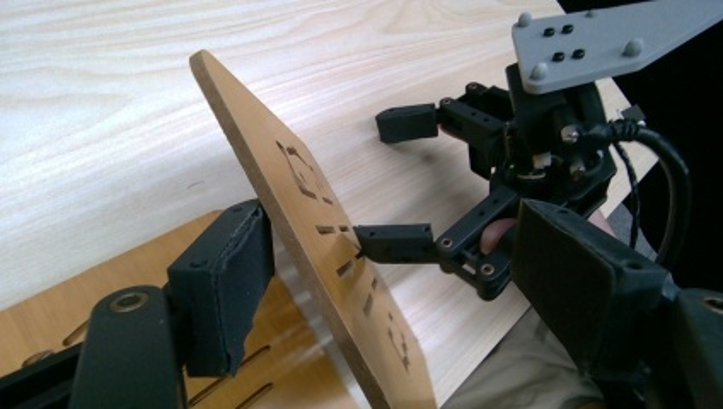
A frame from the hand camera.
Range to the point at (306, 97)? Give it in m. Round it. It's roughly 0.25m from the lens.
Range to the point at (36, 283)? Give it in m. Round it. It's roughly 0.16m from the lens.
Range to the point at (171, 46)? Give it in m. Round it. It's roughly 0.22m from the lens.
Range to the point at (17, 172)? Give it in m. Round it. It's roughly 0.17m from the lens.
Range to the point at (618, 28)? Give it in m. Round it. It's roughly 0.14m from the lens.
